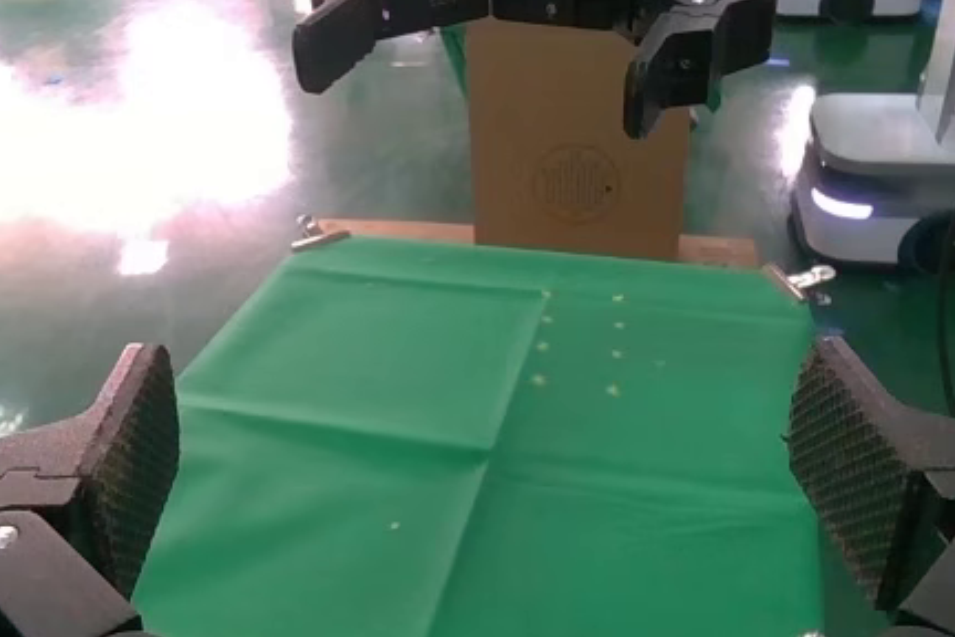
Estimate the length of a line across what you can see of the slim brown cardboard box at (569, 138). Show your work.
Actual span ≈ 37.5 cm
Opposite edges: (472, 130), (688, 149)
Span in pixels = √((688 − 472)² + (149 − 130)²) = 217 px
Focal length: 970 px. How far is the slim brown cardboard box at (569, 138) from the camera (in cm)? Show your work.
Depth = focal length × actual span ÷ span in pixels = 970 × 37.5 ÷ 217 = 167.6 cm
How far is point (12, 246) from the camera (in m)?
2.573
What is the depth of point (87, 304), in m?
2.345
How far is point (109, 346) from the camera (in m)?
2.195
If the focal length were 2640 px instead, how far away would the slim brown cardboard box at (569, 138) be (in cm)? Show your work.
Depth = focal length × actual span ÷ span in pixels = 2640 × 37.5 ÷ 217 = 456.2 cm
